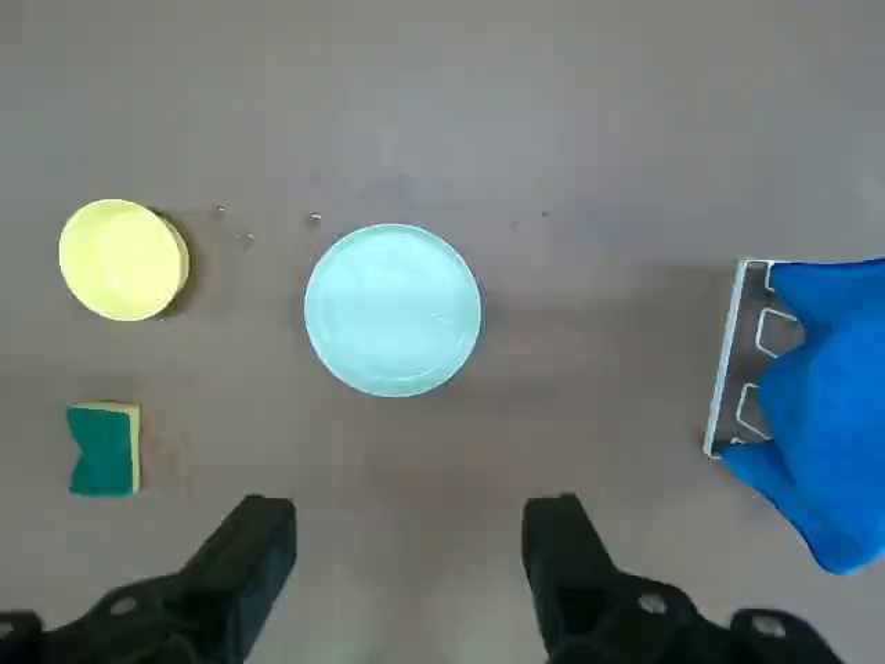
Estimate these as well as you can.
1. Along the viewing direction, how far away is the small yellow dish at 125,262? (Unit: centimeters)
approx. 56.0 cm
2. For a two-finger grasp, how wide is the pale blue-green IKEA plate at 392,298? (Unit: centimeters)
approx. 18.5 cm
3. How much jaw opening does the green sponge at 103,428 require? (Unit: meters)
approx. 0.060 m
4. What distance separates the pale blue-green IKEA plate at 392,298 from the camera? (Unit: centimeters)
approx. 57.3 cm
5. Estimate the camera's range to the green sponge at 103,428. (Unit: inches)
approx. 22.9 in
